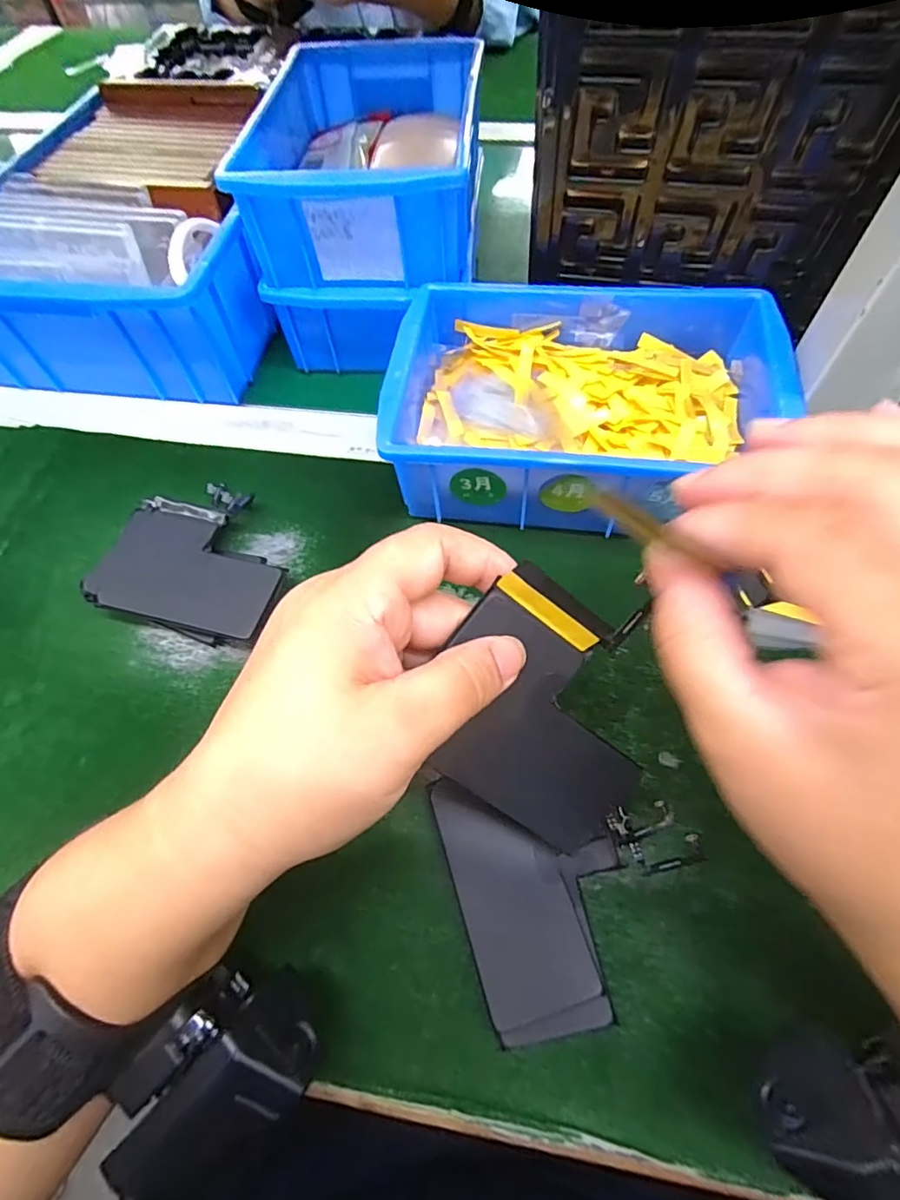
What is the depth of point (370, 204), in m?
0.315
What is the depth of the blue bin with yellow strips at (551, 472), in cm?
29.7
